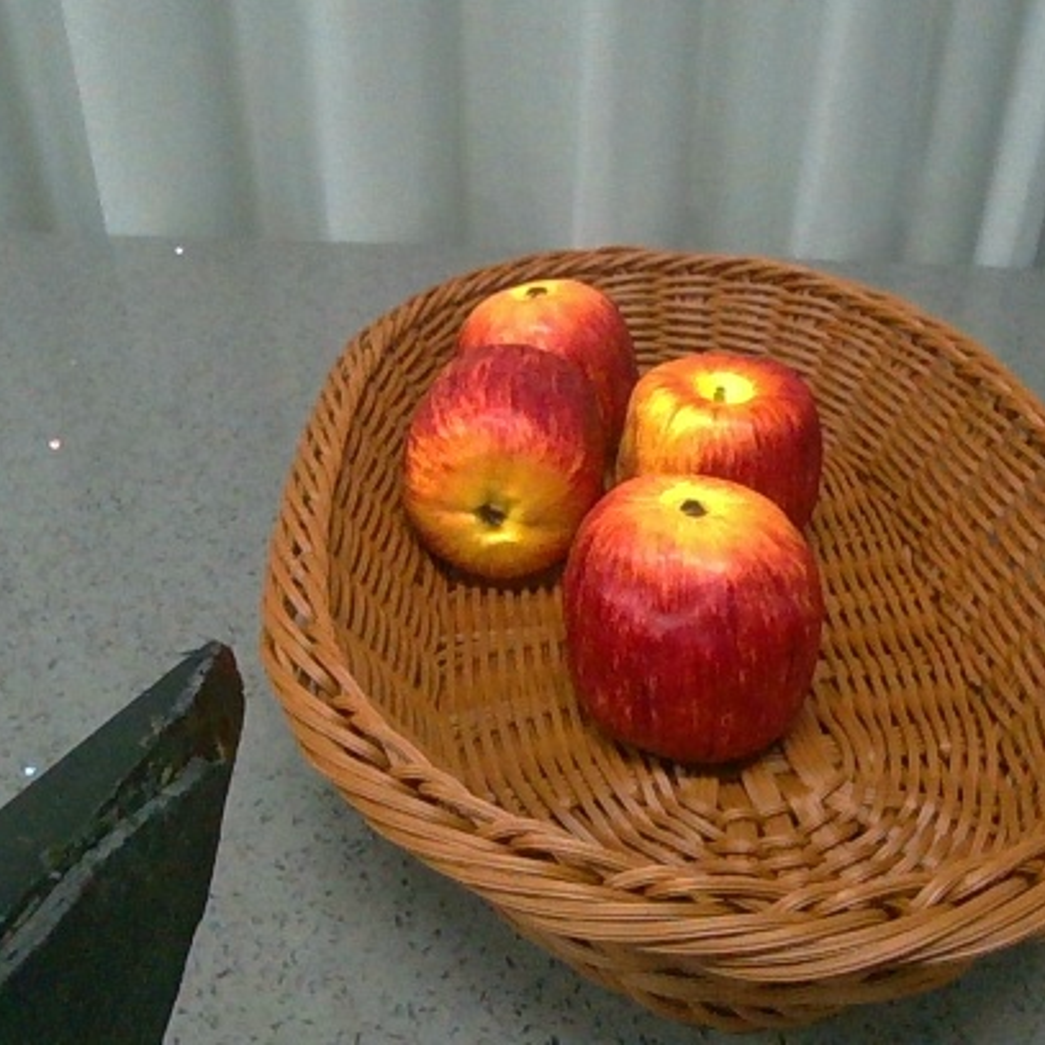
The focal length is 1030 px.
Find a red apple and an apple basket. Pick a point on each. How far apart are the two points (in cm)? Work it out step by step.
Red apple: pixel (691, 581), depth ≈ 24.7 cm
Apple basket: pixel (917, 833), depth ≈ 24.8 cm
Gap in the image plane ≈ 8.3 cm
Depth gap = 24.8 − 24.7 = 0.1 cm
Distance = √(gap in the image plane² + depth gap²) = √(8.3² + 0.1²) = 8.3 cm
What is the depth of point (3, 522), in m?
0.381
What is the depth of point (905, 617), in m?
0.323
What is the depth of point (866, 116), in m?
0.621
